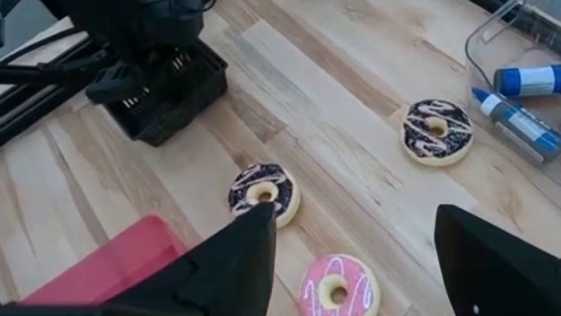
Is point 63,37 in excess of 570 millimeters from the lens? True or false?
true

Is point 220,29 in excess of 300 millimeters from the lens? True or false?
true

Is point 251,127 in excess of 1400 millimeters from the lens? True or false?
false

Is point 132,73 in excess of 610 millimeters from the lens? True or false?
false

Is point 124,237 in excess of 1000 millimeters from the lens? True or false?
false

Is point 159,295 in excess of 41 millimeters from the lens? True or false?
true

